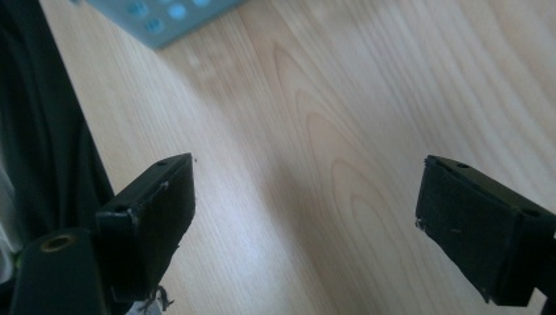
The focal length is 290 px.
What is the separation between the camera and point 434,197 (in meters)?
0.088

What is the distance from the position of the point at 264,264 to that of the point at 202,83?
0.111 metres

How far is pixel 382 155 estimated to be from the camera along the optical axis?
15.4 cm

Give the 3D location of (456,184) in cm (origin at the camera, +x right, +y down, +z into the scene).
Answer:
(4.9, 0.7, 7.8)

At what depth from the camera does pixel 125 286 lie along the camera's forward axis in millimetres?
66

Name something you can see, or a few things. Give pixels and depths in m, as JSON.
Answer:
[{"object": "basket", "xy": [158, 16], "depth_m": 0.150}]

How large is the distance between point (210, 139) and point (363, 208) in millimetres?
94

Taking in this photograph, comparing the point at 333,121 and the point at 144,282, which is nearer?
the point at 144,282

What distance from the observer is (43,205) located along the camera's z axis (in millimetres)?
222

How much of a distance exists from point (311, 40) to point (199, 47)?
2.66 inches

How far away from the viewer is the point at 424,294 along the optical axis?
0.145 m

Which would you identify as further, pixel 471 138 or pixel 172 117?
pixel 172 117

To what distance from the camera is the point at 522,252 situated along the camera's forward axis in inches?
2.42

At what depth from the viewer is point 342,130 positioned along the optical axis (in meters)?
0.158

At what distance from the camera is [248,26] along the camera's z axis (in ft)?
0.562

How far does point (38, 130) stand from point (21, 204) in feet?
0.191

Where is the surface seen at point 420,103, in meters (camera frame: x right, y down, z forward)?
(0.078, -0.029, 0.155)
